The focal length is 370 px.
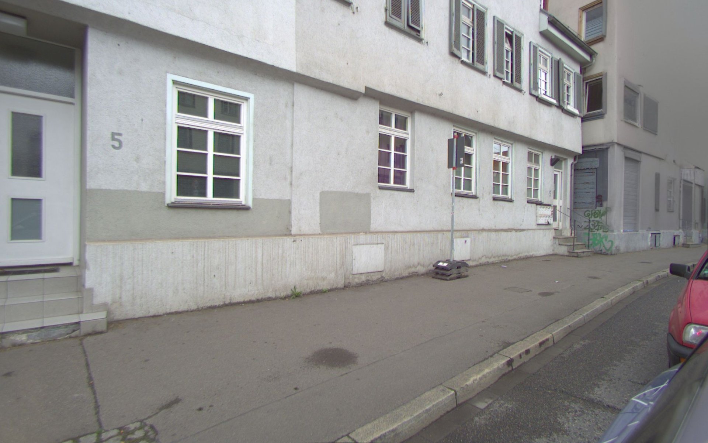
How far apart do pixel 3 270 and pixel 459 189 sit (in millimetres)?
8513

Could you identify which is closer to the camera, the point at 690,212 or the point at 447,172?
the point at 447,172

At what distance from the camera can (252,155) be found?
562 centimetres

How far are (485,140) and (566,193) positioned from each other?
5.81m

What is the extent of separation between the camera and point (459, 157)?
25.7 ft

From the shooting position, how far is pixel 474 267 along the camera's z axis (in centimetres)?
908

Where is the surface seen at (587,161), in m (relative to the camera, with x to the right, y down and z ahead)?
(9.14, -2.07, 14.03)

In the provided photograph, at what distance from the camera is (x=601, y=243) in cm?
1357

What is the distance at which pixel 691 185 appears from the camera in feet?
54.8

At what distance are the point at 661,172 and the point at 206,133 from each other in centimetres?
1793

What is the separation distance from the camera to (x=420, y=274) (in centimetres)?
793

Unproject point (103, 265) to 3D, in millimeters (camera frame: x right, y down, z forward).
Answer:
(-2865, 542, 4268)

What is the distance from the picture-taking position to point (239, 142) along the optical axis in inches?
220

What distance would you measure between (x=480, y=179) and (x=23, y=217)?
926 cm

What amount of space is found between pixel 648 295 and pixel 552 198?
19.6ft

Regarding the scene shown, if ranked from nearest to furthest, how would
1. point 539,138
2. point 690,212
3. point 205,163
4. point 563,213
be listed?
1. point 205,163
2. point 539,138
3. point 563,213
4. point 690,212

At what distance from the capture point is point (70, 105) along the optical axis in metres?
4.95

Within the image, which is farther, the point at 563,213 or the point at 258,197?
the point at 563,213

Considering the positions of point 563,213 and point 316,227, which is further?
point 563,213

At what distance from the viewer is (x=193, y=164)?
17.1ft

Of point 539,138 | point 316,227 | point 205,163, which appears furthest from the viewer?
point 539,138

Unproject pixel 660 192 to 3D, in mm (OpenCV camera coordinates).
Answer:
(12855, -995, 15130)

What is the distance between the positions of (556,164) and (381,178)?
816 cm
